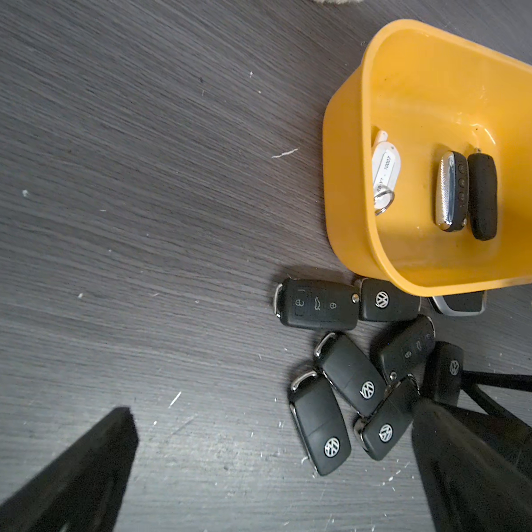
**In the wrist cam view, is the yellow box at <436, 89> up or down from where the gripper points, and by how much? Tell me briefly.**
Just 9.3 cm up.

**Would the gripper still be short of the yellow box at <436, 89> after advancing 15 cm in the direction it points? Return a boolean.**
true

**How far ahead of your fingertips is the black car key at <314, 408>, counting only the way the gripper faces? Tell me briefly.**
Roughly 8.1 cm.

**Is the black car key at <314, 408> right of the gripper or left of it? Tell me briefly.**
Easy: right.

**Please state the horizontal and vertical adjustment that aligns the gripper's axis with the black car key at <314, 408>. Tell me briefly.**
You'd move 3.2 cm right and 9.7 cm down.

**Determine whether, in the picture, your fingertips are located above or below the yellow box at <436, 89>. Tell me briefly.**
In the picture, the fingertips are below the yellow box at <436, 89>.

